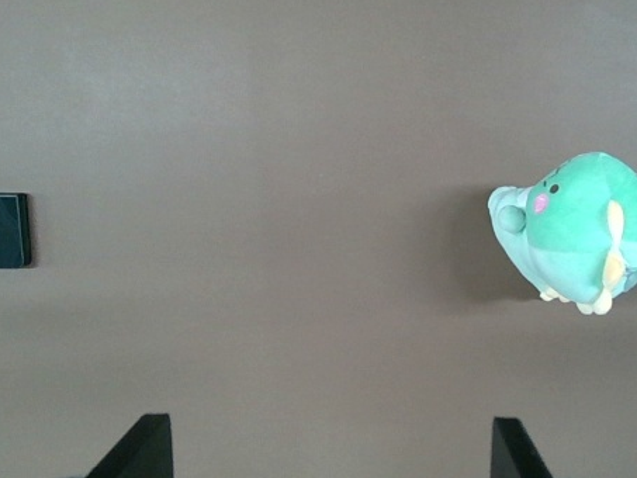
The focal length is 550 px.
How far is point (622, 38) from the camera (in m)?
0.572
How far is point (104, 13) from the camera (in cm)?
57.7
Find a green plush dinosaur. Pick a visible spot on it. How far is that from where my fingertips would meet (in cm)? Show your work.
Where the fingertips would meet: pixel (337, 430), depth ≈ 16.4 cm
Green plush dinosaur: pixel (577, 231), depth ≈ 42.9 cm
Forward = object depth − fingertip depth = 42.9 − 16.4 = 26.5 cm
Right of the fingertips ≈ 17.2 cm
Down from the fingertips ≈ -6.1 cm
Distance = √(forward² + right² + down²) = √(26.5² + 17.2² + (-6.1)²) = 32.2 cm
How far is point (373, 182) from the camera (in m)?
0.600
